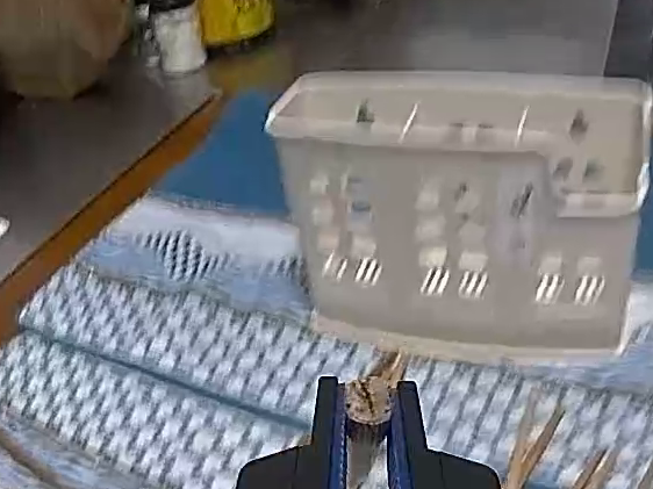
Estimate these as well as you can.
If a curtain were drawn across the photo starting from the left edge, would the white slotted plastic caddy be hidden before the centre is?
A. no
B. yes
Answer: A
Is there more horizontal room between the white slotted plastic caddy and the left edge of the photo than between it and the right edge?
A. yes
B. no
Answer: A
